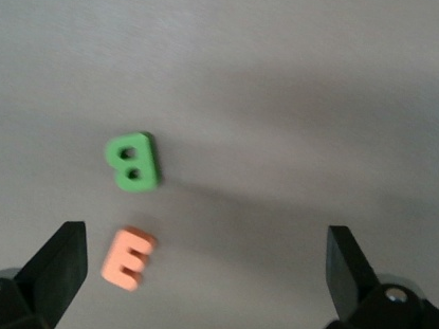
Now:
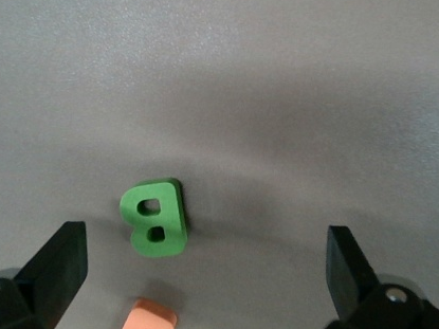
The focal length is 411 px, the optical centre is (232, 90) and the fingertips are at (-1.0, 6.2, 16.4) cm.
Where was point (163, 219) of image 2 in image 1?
[139, 163]
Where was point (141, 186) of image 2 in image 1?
[120, 138]
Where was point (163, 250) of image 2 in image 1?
[141, 186]
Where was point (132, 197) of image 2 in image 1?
[113, 146]
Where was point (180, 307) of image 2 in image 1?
[158, 231]
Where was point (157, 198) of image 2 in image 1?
[133, 146]
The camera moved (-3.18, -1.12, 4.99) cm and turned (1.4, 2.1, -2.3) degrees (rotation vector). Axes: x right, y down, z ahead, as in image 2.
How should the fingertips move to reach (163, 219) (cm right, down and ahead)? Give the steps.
Match in image 1: (139, 163)
Lens distortion: small
Corrected for the turn = (139, 163) rotated by (-1.4, -2.1, 2.3) degrees = (119, 170)
Disparity in y = 170 - 219 = -49 px
Pixels from centre = 170 - 90 = 80 px
Depth = (focal length * move down - pixels from centre * move ahead) / disparity = (411 * (-1.12) - 80 * 4.99) / (-49) = (-460.32 - 399.2) / (-49) = -859.52 / (-49) = 17.5 cm
Right of the camera = (x - centre x) * depth / focal length = (163 - 232) * 17.5 / 411 = -2.9 cm
Down from the camera = (y - centre y) * depth / focal length = (219 - 90) * 17.5 / 411 = 5.5 cm
From the fingertips = (right, down, depth) - fingertips = (-2.9, 5.5, 17.5) - (-1.0, 6.2, 16.4) = (-1.9, -0.7, 1.1) cm
Would closing now pinch that exact spot? maybe
